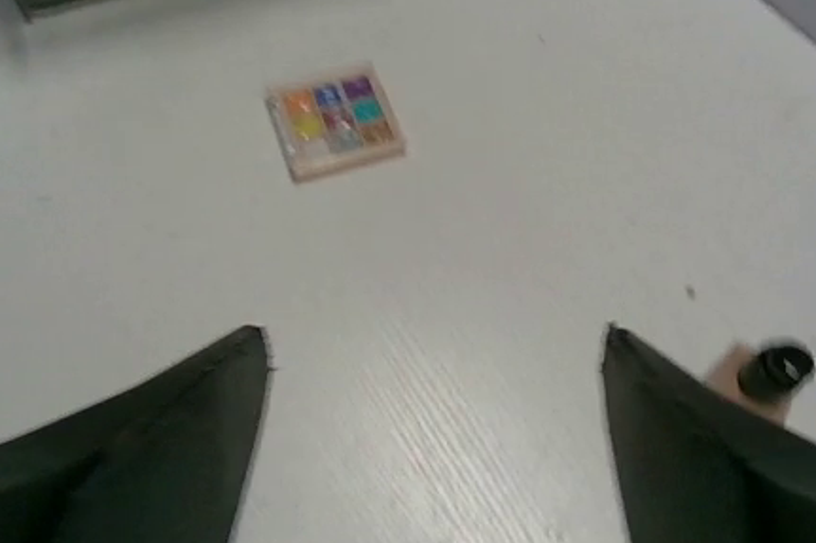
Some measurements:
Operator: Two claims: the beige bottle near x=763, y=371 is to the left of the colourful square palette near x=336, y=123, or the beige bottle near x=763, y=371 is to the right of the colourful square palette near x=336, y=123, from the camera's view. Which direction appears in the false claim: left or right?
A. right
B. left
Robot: B
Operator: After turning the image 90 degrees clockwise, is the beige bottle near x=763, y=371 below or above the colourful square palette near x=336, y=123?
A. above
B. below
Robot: B
